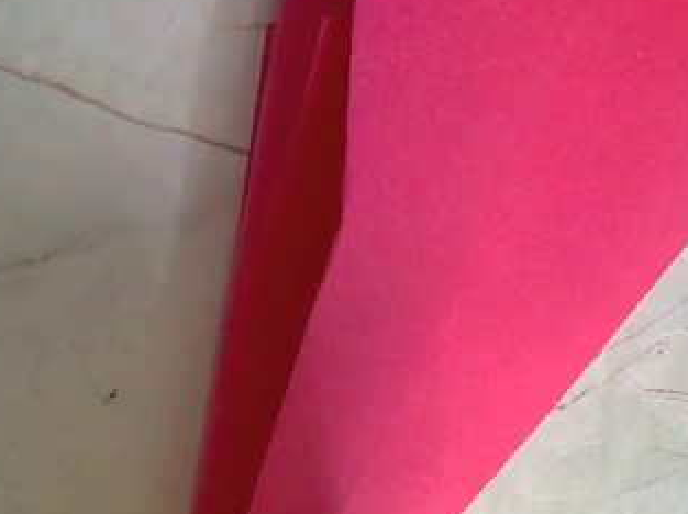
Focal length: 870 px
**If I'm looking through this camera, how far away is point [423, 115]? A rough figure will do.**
8 cm or so.

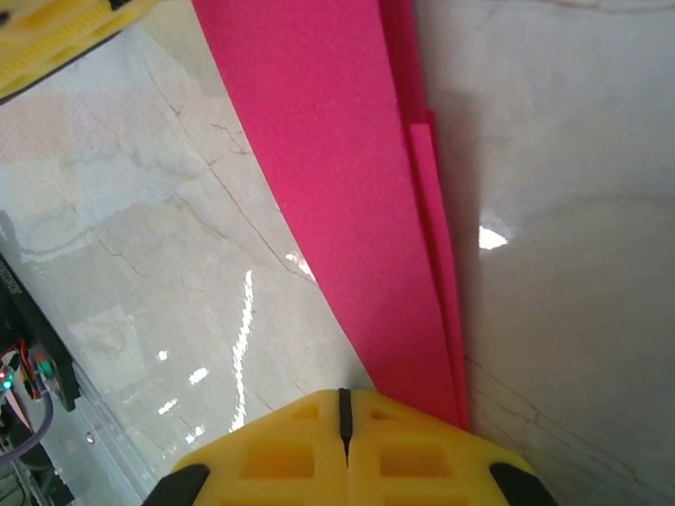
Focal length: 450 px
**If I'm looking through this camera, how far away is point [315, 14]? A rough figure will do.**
6 cm or so.

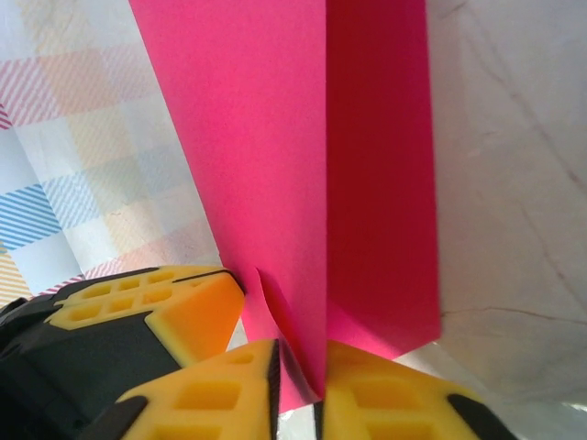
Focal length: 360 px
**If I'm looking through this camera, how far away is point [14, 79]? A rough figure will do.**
33 cm or so.

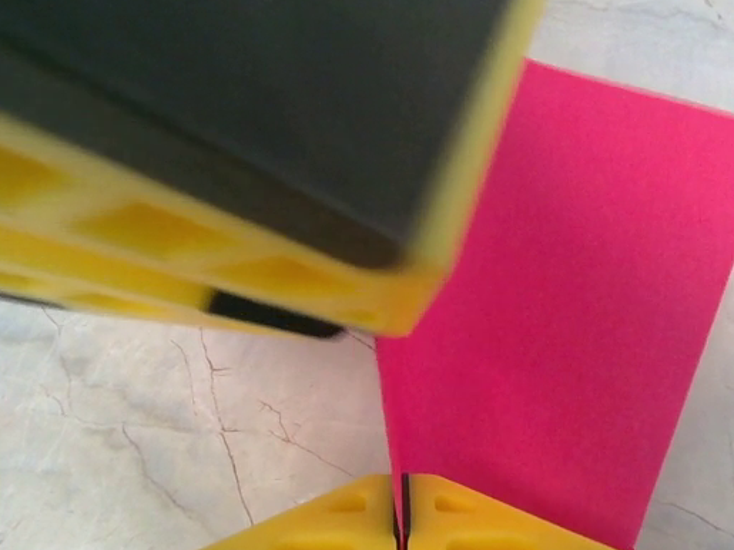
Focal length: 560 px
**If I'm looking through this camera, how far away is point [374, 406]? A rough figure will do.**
13 cm or so.

